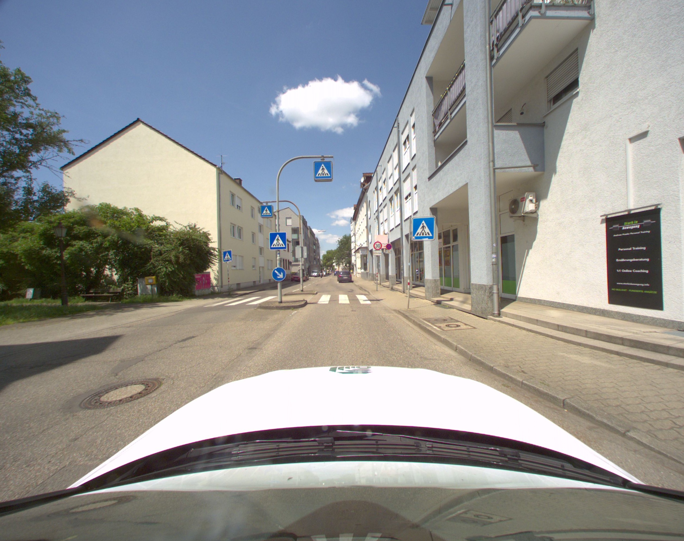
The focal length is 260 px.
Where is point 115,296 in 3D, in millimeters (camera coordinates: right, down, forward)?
(-13840, 1606, 15284)

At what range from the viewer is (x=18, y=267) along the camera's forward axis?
15.6m

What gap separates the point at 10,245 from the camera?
15265 mm

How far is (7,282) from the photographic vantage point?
52.1 ft

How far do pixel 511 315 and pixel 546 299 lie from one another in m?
1.50

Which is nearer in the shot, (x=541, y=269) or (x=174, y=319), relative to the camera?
(x=541, y=269)

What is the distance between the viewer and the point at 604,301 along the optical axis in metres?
5.57

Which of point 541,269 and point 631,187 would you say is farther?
point 541,269

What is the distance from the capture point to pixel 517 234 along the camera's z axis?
809 centimetres

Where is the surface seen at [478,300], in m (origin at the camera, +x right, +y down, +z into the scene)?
(3.76, 0.88, 7.32)

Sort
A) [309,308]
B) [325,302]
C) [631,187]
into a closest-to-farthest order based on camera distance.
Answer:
[631,187]
[309,308]
[325,302]

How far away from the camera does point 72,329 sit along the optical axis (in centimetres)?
785

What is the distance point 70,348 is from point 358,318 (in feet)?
23.0

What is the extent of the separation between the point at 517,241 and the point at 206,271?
20.0 metres

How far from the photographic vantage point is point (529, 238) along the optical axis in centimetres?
763

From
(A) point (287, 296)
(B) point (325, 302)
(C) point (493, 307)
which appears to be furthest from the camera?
(A) point (287, 296)

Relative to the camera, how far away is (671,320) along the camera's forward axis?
4.45 m

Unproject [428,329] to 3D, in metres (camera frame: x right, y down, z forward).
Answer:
(1.93, 1.42, 6.06)

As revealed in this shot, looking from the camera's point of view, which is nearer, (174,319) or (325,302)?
(174,319)

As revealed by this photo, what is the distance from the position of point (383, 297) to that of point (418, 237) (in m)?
6.05

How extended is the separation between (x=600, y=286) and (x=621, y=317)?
711 millimetres

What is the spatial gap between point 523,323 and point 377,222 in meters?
20.1

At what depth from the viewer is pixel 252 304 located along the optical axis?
1181 centimetres
